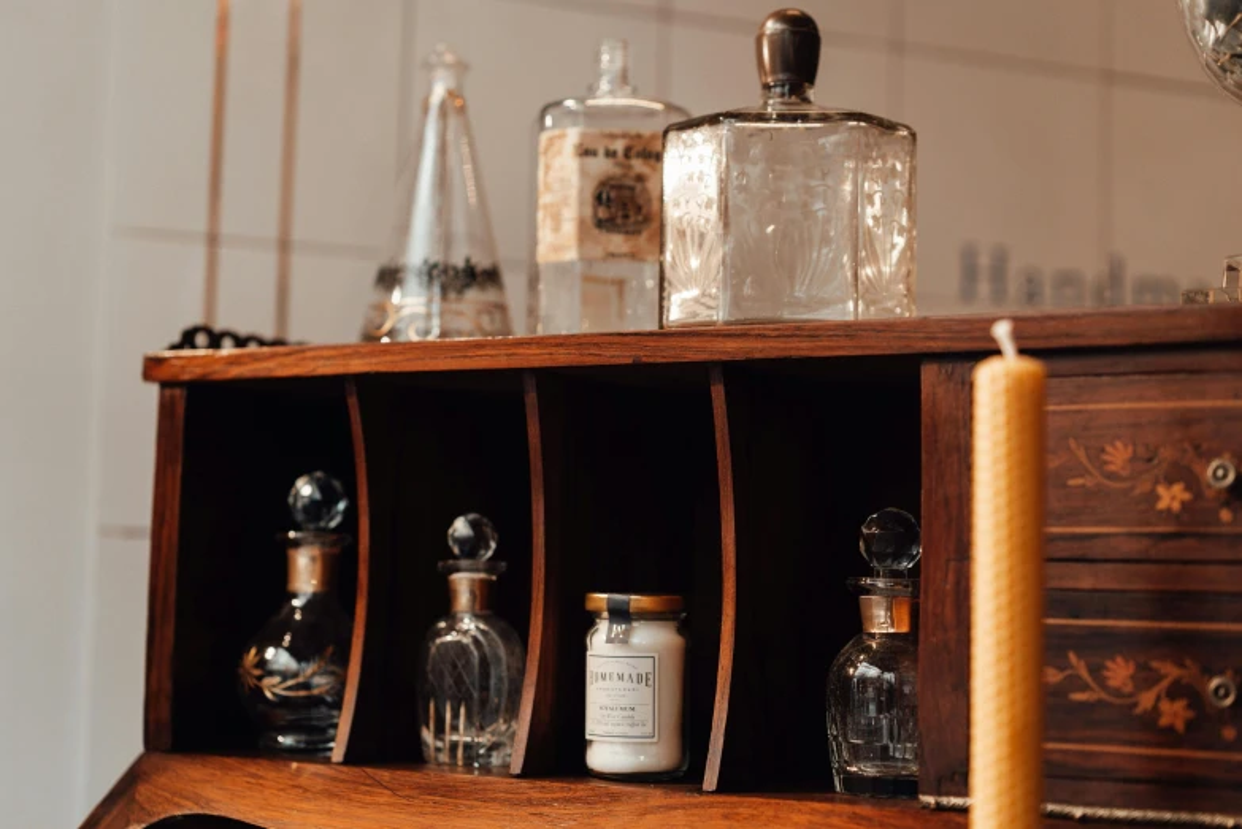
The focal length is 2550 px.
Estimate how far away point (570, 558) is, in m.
1.538
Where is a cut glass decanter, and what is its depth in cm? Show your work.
Position in the image: (789, 203)
Edge pixels: (770, 320), (814, 22)
Apparent span = sqrt((814 - 770)^2 + (320 - 22)^2) = 301 px
Real span ≈ 17.7 cm
Distance from the camera = focal length * real span / apparent span = 2550 * 17.7 / 301 = 150.0 cm
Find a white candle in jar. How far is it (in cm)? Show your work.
Position in the image: (635, 687)
Edge pixels: (635, 595), (636, 777)
Apparent span = sqrt((636 - 635)^2 + (777 - 595)^2) = 182 px
Real span ≈ 10.6 cm
Distance from the camera = focal length * real span / apparent span = 2550 * 10.6 / 182 = 148.5 cm
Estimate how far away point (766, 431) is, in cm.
148.6
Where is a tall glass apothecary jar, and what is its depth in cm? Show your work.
Position in the image: (600, 205)
Edge pixels: (584, 332), (616, 40)
Apparent span = sqrt((616 - 584)^2 + (332 - 40)^2) = 294 px
Real span ≈ 19.0 cm
Distance from the camera = focal length * real span / apparent span = 2550 * 19.0 / 294 = 164.8 cm
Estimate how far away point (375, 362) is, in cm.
155.5
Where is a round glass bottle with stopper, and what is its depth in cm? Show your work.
Position in the image: (879, 668)
Edge pixels: (870, 794), (892, 509)
Apparent span = sqrt((892 - 870)^2 + (794 - 509)^2) = 286 px
Real span ≈ 16.4 cm
Distance from the camera = focal length * real span / apparent span = 2550 * 16.4 / 286 = 146.2 cm
